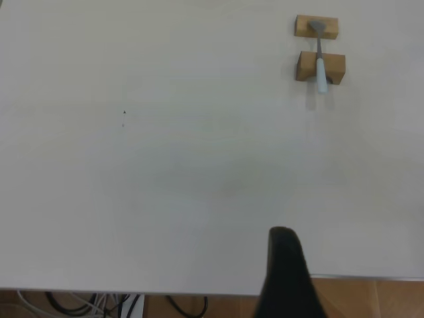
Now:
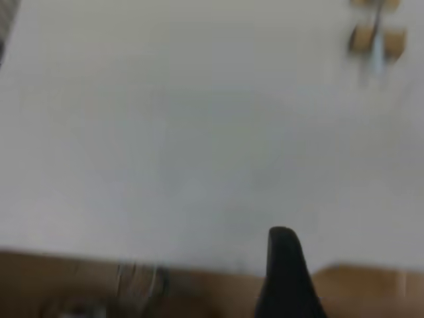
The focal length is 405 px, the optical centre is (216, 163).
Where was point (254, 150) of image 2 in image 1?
[215, 167]
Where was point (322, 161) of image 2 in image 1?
[280, 174]
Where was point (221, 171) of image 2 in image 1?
[184, 188]
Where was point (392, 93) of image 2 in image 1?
[338, 112]
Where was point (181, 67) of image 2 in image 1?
[142, 95]
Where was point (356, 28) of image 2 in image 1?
[301, 55]
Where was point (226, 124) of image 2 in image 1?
[187, 145]
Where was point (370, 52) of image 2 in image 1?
[315, 76]
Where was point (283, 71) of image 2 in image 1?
[238, 96]
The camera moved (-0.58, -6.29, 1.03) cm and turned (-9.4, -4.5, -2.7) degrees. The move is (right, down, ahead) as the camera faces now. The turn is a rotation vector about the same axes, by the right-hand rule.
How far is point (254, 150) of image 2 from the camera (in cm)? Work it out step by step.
Same point in image 1: (215, 167)
Lens distortion: small
With the camera's turn undone = (215, 167) rotated by (9.4, 4.5, 2.7) degrees = (249, 101)
Shift in y = 101 − 150 = -49 px
Pixels from centre = 101 − 163 = -62 px
Depth = (focal length × move down − pixels from centre × move ahead) ÷ shift = (405 × (-6.29) − (-62) × 1.03) ÷ (-49) = (-2547.45 − (-63.86)) ÷ (-49) = -2483.59 ÷ (-49) = 50.7 cm
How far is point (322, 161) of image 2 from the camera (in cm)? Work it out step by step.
Same point in image 1: (280, 174)
Lens distortion: small
With the camera's turn undone = (280, 174) rotated by (9.4, 4.5, 2.7) degrees = (315, 111)
Shift in y = 111 − 161 = -50 px
Pixels from centre = 111 − 163 = -52 px
Depth = (focal length × move down − pixels from centre × move ahead) ÷ shift = (405 × (-6.29) − (-52) × 1.03) ÷ (-50) = (-2547.45 − (-53.56)) ÷ (-50) = -2493.89 ÷ (-50) = 49.9 cm
